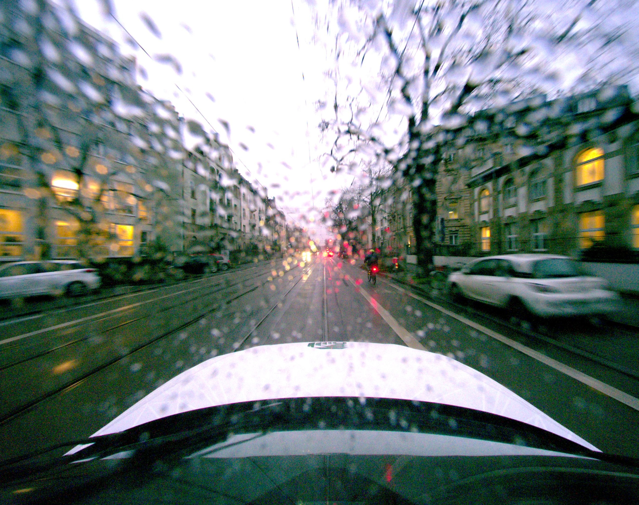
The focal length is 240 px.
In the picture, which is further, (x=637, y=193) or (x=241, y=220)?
(x=241, y=220)

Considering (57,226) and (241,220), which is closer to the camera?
(57,226)

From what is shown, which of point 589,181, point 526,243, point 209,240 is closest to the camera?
point 589,181

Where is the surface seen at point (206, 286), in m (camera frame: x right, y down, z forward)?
(-5.61, 1.67, 11.41)

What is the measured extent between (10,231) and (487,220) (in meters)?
35.8

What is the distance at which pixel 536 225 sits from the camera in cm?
1733

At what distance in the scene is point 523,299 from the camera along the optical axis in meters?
5.02

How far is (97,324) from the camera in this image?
5484mm

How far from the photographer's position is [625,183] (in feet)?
38.8

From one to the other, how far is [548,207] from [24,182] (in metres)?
33.2

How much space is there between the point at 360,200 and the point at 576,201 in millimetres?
15458

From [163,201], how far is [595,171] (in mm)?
37675

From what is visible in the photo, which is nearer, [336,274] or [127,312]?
[127,312]

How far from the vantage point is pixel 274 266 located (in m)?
27.5

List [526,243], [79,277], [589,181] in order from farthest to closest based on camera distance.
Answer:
1. [526,243]
2. [589,181]
3. [79,277]

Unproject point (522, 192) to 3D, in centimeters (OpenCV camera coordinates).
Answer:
(1489, -431, 1796)

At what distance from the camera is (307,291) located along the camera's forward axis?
30.4 ft

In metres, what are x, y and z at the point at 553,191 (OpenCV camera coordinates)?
(14.90, -3.81, 15.49)

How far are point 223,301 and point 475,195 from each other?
2493 cm

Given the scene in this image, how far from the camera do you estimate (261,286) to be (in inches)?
431

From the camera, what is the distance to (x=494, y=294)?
5.82 meters

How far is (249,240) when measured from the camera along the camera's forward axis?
175ft

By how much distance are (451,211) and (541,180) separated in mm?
20957
